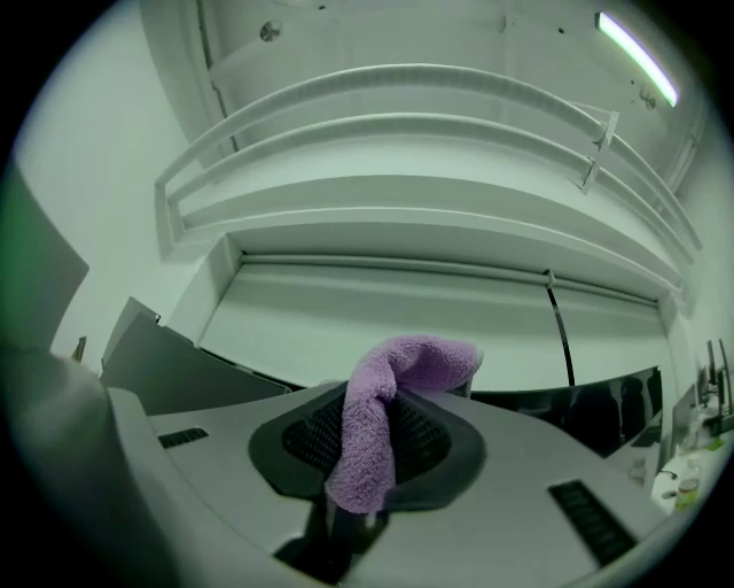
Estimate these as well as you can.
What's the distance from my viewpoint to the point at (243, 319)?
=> 73.5 cm
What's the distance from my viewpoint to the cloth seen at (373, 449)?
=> 7.6 cm
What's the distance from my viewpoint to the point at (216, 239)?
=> 81.4 cm
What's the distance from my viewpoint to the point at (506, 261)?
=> 68.5 cm
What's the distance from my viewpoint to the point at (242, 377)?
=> 17.2 cm
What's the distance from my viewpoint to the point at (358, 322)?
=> 67.9 cm
